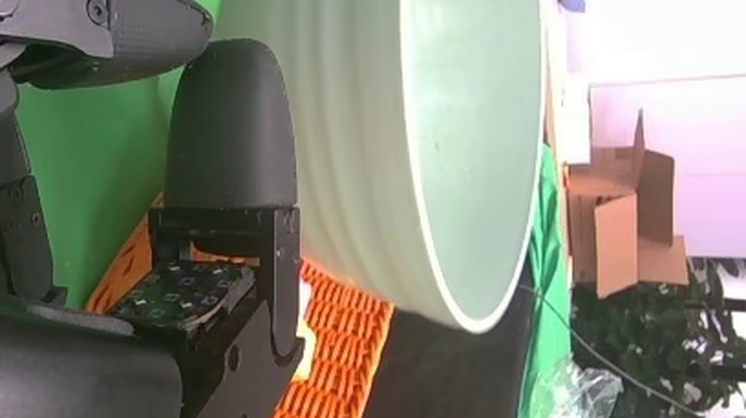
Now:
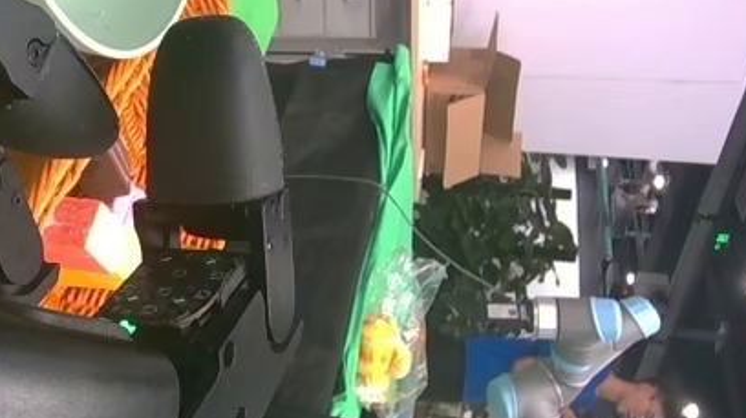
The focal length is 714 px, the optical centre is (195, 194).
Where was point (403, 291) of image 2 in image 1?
[573, 406]
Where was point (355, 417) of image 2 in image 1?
out of view
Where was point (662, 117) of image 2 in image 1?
out of view
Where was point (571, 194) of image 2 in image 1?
out of view
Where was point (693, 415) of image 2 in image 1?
out of view
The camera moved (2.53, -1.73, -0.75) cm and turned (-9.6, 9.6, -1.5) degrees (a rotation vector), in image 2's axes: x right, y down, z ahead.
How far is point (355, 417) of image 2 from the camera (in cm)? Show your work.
In image 1: out of view, so can't triangulate
Depth ≈ 106.1 cm
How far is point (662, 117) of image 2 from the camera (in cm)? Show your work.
In image 1: out of view, so can't triangulate
Depth ≈ 282.4 cm
